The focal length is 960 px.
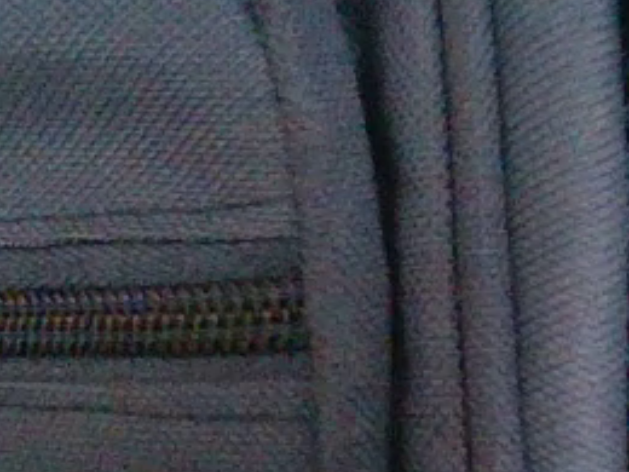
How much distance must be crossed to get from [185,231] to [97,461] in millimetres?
26

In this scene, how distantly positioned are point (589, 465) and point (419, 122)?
3.4 cm

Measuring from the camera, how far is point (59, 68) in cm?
9.5

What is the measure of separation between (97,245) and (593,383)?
50mm

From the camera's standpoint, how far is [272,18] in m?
0.091

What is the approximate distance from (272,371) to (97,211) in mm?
24

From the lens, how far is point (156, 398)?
0.316 feet

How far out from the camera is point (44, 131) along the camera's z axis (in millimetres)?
98

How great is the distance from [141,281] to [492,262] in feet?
0.117

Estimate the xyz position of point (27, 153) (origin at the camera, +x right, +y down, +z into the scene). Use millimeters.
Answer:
(-28, -8, 99)

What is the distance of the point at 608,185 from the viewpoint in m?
0.082

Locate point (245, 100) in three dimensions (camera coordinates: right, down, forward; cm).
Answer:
(-0.6, -1.2, 9.2)

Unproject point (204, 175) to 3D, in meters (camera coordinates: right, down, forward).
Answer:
(-0.010, -0.006, 0.094)

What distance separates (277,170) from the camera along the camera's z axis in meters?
0.092

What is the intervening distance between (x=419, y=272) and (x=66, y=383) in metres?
0.039

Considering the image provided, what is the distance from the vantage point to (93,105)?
96mm

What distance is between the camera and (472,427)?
82 millimetres

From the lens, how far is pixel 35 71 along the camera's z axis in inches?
3.79
